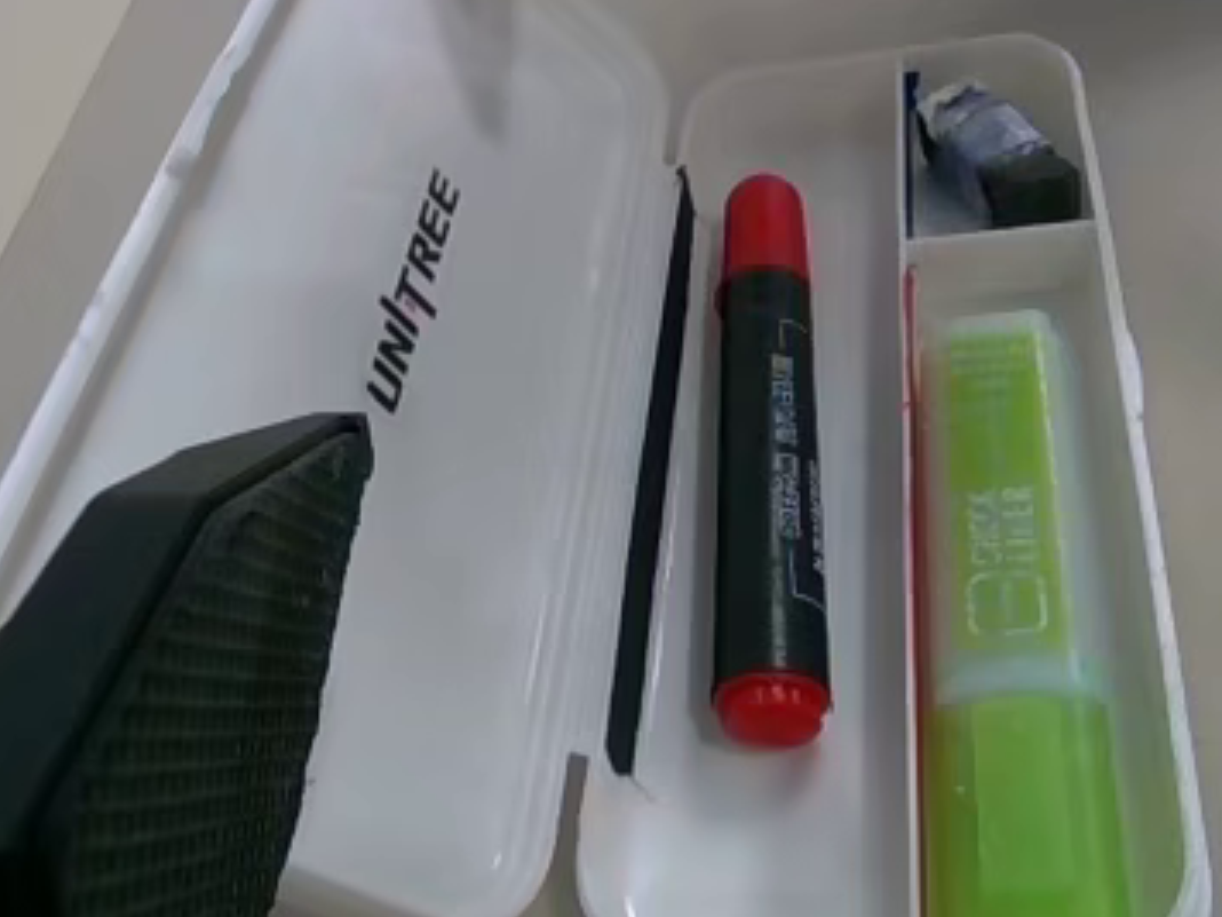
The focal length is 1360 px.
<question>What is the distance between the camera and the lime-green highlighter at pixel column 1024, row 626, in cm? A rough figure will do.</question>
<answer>22 cm</answer>
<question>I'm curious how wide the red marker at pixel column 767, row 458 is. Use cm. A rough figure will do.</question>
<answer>2 cm</answer>
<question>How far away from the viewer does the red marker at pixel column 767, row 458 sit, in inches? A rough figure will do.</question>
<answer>10 in</answer>
